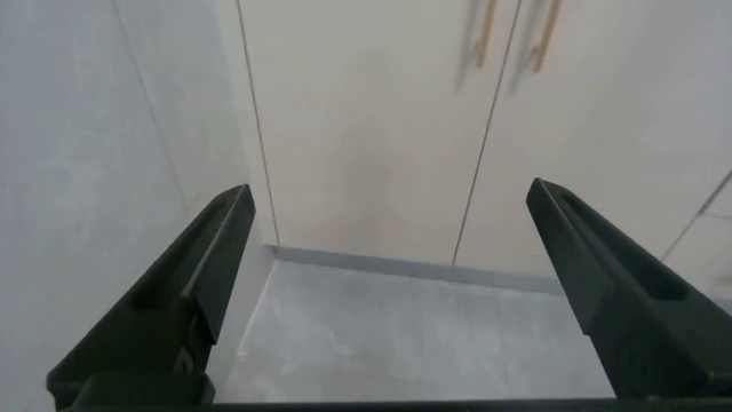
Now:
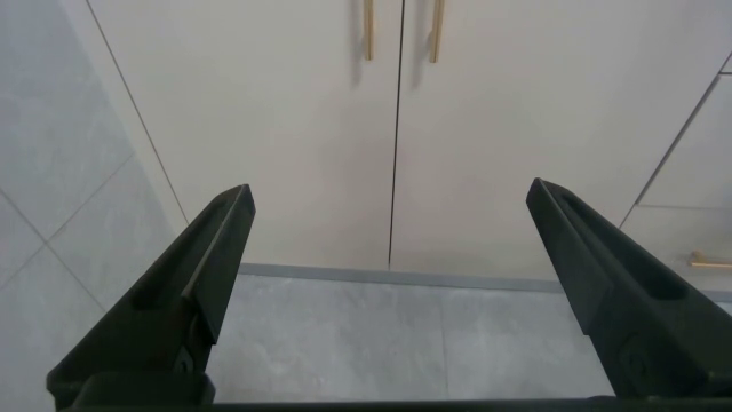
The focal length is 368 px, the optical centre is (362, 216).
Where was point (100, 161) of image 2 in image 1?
[218, 141]
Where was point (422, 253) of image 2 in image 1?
[487, 251]
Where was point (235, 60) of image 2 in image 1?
[355, 58]
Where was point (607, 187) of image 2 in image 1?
[673, 197]
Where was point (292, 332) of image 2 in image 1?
[355, 319]
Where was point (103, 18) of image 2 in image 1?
[245, 14]
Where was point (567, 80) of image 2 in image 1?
[651, 96]
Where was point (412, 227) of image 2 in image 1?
[483, 224]
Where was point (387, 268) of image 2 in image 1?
[451, 263]
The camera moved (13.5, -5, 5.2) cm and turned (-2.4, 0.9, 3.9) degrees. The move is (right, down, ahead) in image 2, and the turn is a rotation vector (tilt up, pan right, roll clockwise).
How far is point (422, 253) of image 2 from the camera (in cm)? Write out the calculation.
Match in image 1: (487, 251)
Lens distortion: small
With the camera's turn undone = (487, 251) rotated by (2.4, -0.9, -3.9) degrees = (482, 227)
Parallax in x = 482 - 422 = 60 px
Pixels from centre = 482 - 362 = 120 px
Depth = (focal length × move right - pixels from centre × move ahead) / parallax = (368 × 13.5 - 120 × 5.2) / 60 = (4968 - 624) / 60 = 4344 / 60 = 72.4 cm
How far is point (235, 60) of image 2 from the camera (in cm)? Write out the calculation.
Match in image 1: (355, 58)
Lens distortion: small
With the camera's turn undone = (355, 58) rotated by (2.4, -0.9, -3.9) degrees = (338, 40)
Parallax in x = 338 - 235 = 103 px
Pixels from centre = 338 - 362 = -24 px
Depth = (focal length × move right - pixels from centre × move ahead) / parallax = (368 × 13.5 - (-24) × 5.2) / 103 = (4968 - (-124.8)) / 103 = 5092.8 / 103 = 49.4 cm
